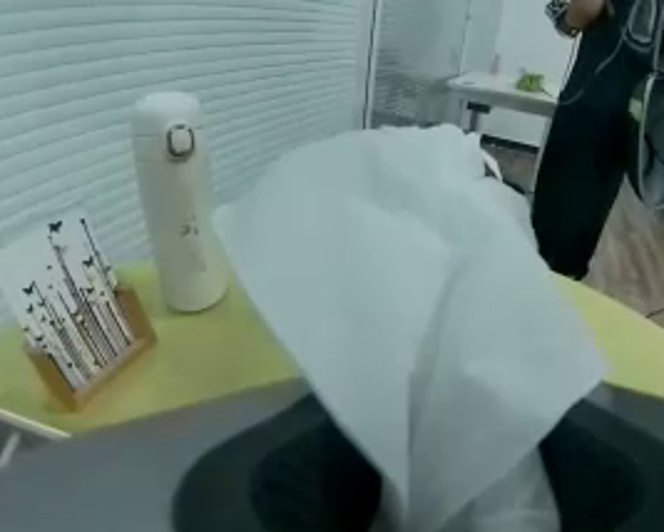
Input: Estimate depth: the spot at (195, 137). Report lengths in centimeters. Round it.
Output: 27 centimeters
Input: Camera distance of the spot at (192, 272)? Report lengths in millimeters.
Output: 352 millimeters
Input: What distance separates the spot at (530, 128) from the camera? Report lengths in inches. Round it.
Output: 95 inches
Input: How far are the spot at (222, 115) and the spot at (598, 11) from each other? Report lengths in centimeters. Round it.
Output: 101 centimeters
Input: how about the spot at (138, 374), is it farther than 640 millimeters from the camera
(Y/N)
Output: N
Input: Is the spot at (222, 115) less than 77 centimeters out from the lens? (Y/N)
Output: Y
